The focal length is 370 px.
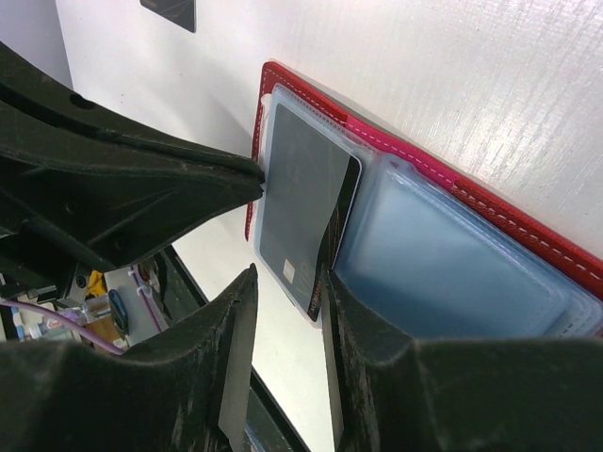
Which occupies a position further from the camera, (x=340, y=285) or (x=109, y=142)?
(x=109, y=142)

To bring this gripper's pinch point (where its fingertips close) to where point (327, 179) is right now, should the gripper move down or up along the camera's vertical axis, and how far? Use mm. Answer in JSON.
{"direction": "up", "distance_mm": 38}

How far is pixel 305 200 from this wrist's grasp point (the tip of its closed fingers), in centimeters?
3.2

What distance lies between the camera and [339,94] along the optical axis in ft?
0.440

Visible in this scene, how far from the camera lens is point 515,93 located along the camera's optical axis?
0.292 ft

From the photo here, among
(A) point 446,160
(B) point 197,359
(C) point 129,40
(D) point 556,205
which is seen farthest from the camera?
(C) point 129,40

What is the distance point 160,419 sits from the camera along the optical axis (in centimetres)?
5.6

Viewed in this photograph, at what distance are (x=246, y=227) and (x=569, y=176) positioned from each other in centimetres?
16.6

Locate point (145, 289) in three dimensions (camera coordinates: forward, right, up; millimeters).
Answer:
(524, -226, -88)

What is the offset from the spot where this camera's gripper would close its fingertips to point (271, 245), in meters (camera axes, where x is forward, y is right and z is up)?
(0.041, -0.010, 0.011)

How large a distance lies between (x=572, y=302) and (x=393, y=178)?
5.6 cm

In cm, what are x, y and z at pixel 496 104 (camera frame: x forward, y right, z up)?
(9.3, 4.9, 3.2)

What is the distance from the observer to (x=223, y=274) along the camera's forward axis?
27.6cm

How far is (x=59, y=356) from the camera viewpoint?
3.4 centimetres

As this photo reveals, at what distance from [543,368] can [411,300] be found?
9.2 centimetres

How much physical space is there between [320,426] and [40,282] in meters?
0.169

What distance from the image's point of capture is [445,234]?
10.5 cm

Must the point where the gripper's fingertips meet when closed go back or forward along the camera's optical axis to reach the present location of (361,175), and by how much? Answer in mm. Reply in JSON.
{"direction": "back", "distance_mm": 24}

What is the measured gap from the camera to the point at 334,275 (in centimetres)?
13.3

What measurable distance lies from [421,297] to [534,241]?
0.038 meters

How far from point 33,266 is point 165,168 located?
0.231ft

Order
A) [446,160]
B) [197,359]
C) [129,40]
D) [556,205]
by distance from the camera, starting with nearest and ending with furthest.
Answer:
1. [197,359]
2. [556,205]
3. [446,160]
4. [129,40]

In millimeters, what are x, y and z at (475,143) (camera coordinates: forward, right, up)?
(100, 47, 23)

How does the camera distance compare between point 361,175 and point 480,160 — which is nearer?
point 480,160

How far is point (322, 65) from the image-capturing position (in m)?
0.136

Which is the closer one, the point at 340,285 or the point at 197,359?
the point at 197,359

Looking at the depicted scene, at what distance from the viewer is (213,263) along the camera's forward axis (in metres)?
0.285
